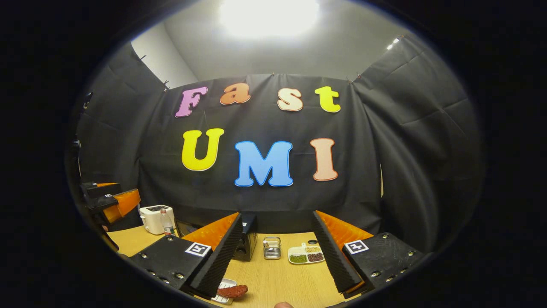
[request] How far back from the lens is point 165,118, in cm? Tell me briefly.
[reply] Point 165,118 sits 84.0 cm from the camera.
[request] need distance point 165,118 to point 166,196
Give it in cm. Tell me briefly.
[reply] The vector from point 165,118 to point 166,196 has a length of 71.5 cm.
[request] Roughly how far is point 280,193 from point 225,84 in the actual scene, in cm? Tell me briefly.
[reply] The 3D distance between point 280,193 and point 225,84 comes to 103.5 cm.
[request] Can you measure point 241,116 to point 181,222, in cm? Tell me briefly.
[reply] The direct distance between point 241,116 and point 181,222 works out to 78.0 cm.
